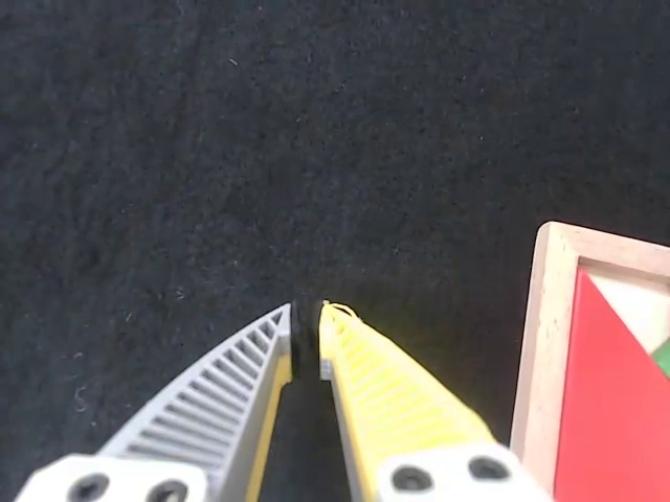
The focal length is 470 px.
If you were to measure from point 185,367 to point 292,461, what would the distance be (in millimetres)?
42

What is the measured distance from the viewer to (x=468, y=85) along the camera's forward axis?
168 millimetres

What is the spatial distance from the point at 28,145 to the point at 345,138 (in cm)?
10.5

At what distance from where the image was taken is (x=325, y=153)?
0.161m

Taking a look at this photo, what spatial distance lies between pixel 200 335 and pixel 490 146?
114mm

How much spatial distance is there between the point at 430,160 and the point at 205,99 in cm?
7.9

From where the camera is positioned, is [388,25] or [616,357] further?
[388,25]

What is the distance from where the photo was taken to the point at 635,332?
15.0cm

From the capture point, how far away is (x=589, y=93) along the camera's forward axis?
0.554 feet

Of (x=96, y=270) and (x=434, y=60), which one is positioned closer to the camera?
(x=96, y=270)

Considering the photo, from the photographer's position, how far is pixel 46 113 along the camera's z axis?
0.525 ft

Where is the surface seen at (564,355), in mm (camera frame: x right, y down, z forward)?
(71, 33, 142)

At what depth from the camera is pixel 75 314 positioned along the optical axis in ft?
0.478

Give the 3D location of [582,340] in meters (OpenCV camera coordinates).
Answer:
(0.077, 0.028, 0.142)

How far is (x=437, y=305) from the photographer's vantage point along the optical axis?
150 millimetres

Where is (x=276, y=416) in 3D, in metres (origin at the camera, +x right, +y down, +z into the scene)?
(-0.014, 0.051, 0.141)

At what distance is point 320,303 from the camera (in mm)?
149

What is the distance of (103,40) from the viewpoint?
167 millimetres

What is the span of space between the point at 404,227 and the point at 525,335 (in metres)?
0.050
